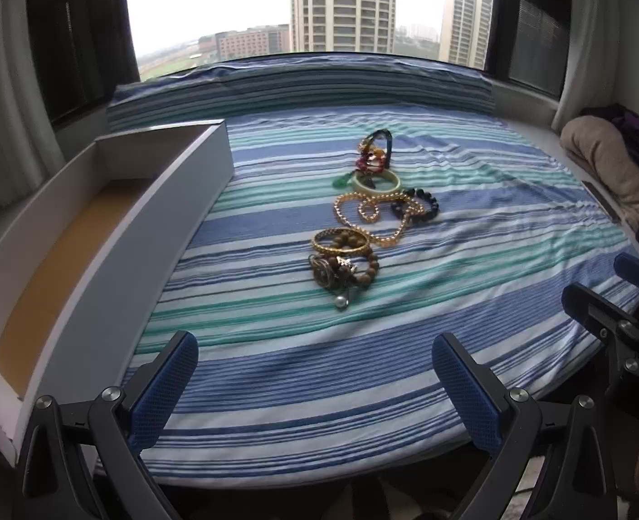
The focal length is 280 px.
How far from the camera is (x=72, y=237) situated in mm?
348

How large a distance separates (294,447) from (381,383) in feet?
0.310

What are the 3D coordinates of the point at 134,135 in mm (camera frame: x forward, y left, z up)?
(383, 329, 220)

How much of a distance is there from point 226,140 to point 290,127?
231mm

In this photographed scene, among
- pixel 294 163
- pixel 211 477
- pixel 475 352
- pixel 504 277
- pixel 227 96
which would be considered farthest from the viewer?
pixel 227 96

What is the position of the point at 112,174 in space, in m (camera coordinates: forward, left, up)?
(0.452, 0.436, 0.178)

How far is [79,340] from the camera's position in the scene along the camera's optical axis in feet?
0.526

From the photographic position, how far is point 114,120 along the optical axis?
1.836ft

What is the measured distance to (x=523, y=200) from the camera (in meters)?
0.417

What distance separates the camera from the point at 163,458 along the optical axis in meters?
0.170

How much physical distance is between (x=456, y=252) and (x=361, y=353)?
0.187 metres

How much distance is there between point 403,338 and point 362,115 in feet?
1.888

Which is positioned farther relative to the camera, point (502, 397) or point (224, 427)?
point (224, 427)

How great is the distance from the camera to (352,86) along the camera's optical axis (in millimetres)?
662

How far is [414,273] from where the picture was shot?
12.27 inches

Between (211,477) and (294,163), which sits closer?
(211,477)

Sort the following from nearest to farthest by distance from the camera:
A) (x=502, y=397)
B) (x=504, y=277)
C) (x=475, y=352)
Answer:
(x=502, y=397) < (x=475, y=352) < (x=504, y=277)

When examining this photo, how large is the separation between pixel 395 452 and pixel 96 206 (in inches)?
23.29

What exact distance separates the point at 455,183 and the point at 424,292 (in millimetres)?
252

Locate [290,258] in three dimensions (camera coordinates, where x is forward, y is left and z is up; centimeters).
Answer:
(32.6, 3.4, 0.2)

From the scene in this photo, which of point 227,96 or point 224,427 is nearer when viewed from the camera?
point 224,427

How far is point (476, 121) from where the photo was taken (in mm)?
676

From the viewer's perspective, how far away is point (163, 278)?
0.289 meters
